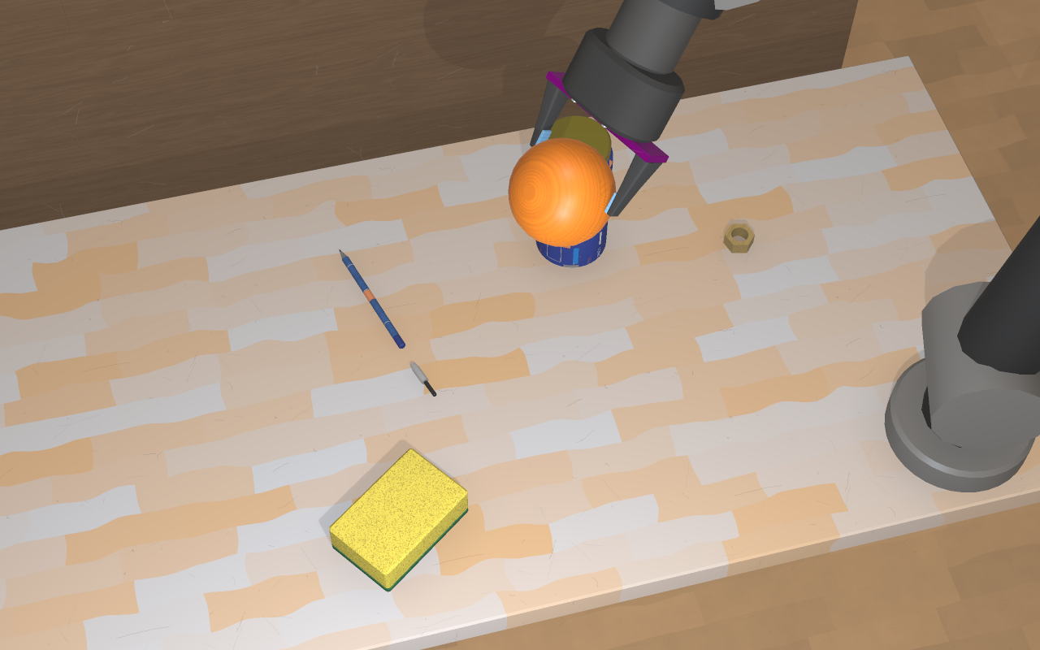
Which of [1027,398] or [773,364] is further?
[773,364]

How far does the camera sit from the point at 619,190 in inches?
46.80

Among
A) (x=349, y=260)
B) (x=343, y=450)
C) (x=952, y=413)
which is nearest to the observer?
(x=952, y=413)

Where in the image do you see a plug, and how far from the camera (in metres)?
(422, 378), 1.509 metres

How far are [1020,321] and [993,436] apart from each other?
142 mm

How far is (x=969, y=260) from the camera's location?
159.8 centimetres

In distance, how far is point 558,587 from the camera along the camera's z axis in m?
1.400

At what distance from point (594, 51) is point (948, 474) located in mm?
529

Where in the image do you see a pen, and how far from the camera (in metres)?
(372, 301), 1.558 metres

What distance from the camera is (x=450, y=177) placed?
5.419ft

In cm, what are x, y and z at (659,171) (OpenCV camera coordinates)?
(14.1, -15.6, 165.9)

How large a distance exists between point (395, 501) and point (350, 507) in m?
0.038

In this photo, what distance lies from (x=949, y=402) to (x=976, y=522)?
880mm

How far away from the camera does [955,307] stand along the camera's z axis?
138.5 cm

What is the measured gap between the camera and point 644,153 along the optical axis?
1165mm

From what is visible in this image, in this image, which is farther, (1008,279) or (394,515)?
(394,515)

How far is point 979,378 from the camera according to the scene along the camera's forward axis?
1.339 meters

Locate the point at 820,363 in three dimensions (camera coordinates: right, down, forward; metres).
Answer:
(0.281, 0.036, 1.530)

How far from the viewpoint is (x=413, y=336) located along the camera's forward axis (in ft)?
5.063
